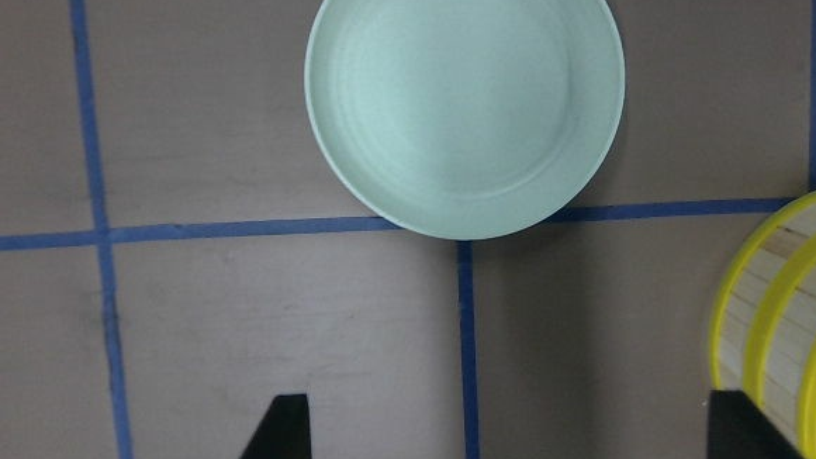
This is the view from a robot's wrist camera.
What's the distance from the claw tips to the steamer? 26.1 cm
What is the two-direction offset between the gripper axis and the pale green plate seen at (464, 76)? left by 0.5 cm and up by 9.3 cm
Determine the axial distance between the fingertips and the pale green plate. 27.8 cm
